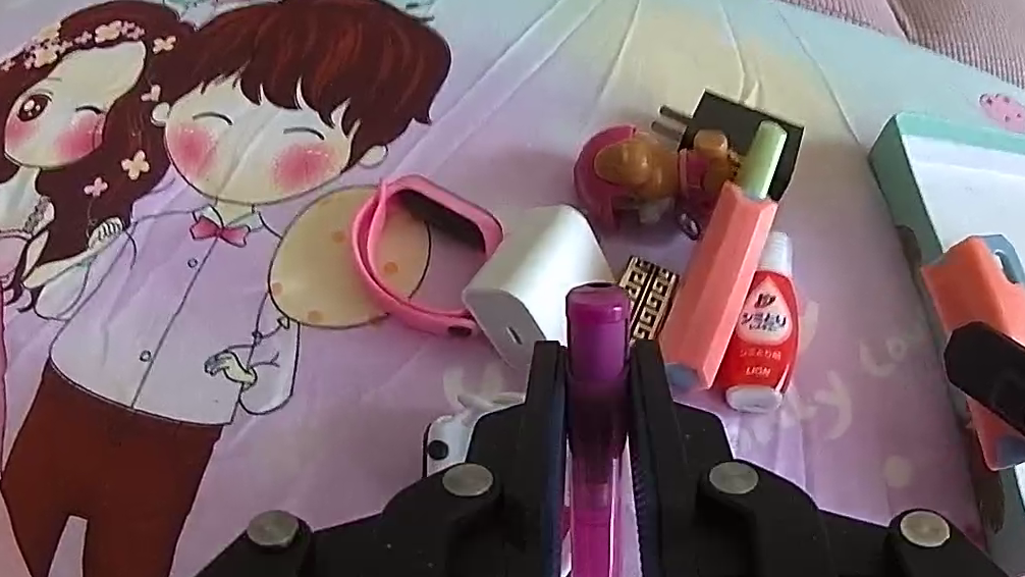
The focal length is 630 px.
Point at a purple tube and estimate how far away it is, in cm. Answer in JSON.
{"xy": [597, 417], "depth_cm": 10.4}
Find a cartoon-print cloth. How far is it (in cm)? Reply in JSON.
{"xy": [83, 213], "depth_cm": 20.2}
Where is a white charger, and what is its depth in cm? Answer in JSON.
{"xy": [536, 290], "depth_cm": 19.0}
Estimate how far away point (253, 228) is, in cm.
22.2
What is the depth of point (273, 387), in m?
0.184
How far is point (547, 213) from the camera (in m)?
0.213
